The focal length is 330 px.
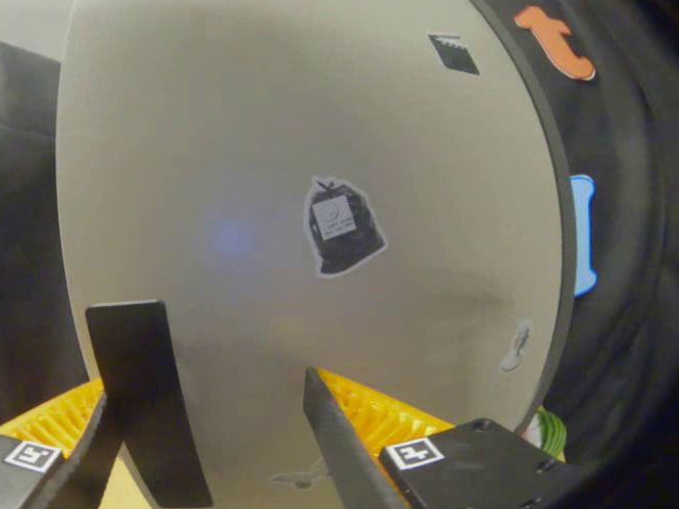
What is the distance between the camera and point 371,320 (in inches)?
6.28

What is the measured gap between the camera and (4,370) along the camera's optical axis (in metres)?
0.43

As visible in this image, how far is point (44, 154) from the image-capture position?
573mm

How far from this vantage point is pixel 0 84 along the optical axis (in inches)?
14.98

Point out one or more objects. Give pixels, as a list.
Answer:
- dark sticker (342,226)
- shoe cabinet door (283,198)

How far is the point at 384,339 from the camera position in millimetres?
162

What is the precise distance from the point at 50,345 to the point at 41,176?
0.52 metres

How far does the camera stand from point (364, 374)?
158mm

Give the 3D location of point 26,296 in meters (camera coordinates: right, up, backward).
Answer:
(-0.716, -0.130, -0.524)

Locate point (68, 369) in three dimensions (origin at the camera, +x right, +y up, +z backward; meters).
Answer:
(-0.681, -0.379, -0.624)

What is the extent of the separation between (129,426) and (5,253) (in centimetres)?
76.3

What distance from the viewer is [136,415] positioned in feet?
0.31

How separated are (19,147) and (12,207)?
0.18 meters

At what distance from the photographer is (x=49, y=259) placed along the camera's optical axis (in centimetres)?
60.4
